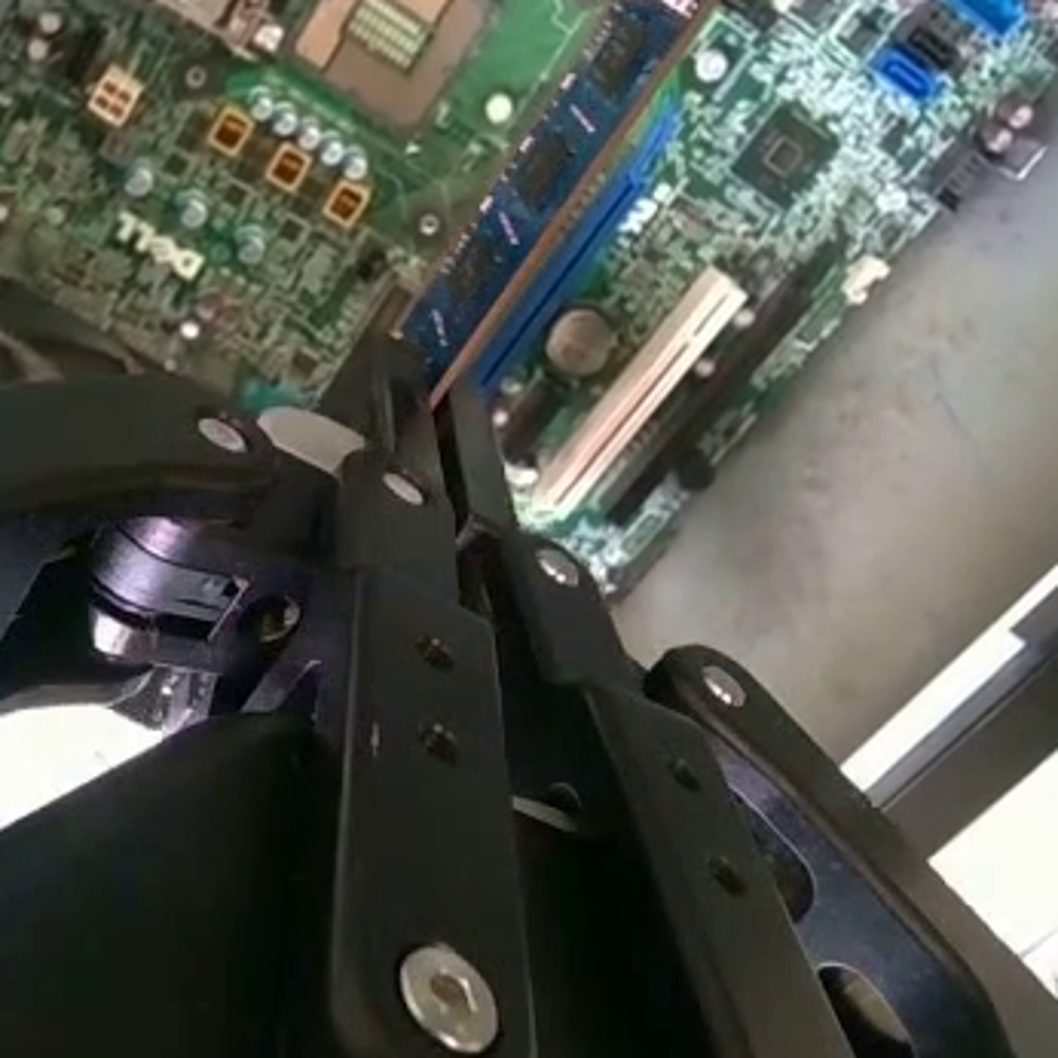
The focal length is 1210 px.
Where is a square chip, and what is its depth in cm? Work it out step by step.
Pixel: (790, 151)
Endpoints: (759, 192), (812, 121)
Apparent size = √((812 − 759)² + (192 − 121)²) = 89 px
Actual size ≈ 2.3 cm
Depth = focal length × actual size ÷ apparent size = 1210 × 2.3 ÷ 89 = 31.3 cm
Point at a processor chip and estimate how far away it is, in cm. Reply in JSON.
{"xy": [389, 35], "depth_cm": 31.7}
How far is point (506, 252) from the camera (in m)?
0.153
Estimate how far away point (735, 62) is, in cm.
32.1
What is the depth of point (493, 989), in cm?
6.5
